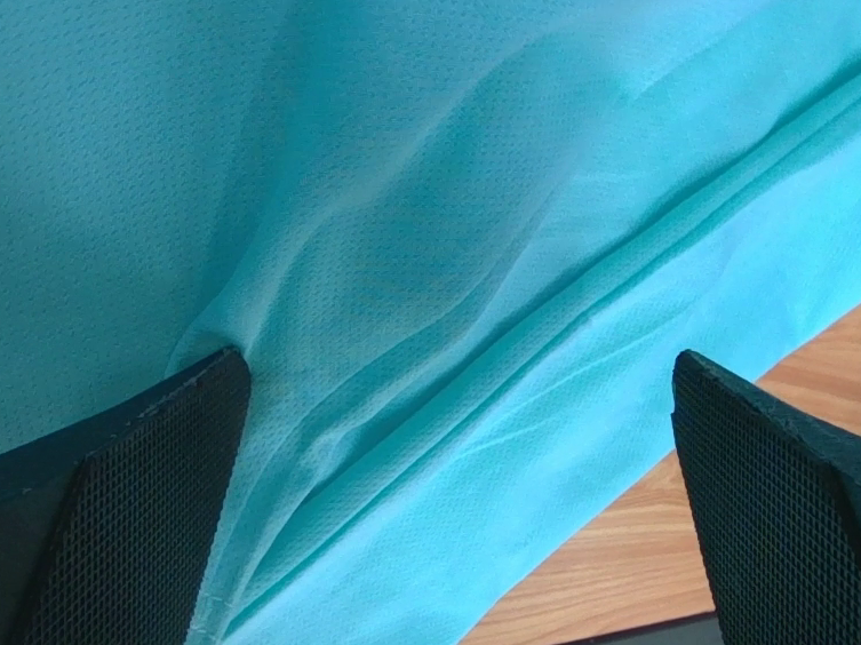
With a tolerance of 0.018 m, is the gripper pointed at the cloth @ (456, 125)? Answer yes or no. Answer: No.
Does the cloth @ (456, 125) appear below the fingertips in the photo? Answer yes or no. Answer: No.
